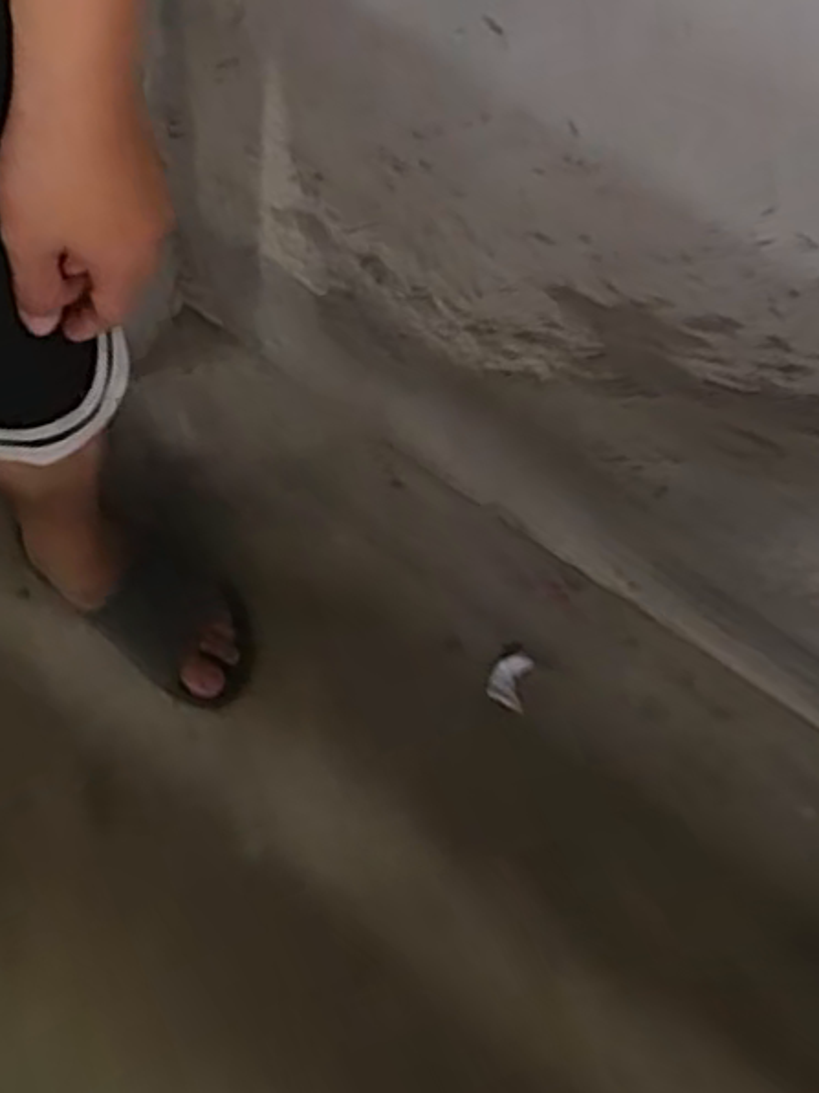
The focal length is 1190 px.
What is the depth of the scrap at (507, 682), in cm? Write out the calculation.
Edge pixels: (522, 651), (506, 709)
Real size ≈ 5.9 cm
Size in the image = √((522 - 506)² + (709 - 651)²) = 60 px
Distance from the camera = focal length · real size / size in the image = 1190 · 5.9 / 60 = 117.0 cm
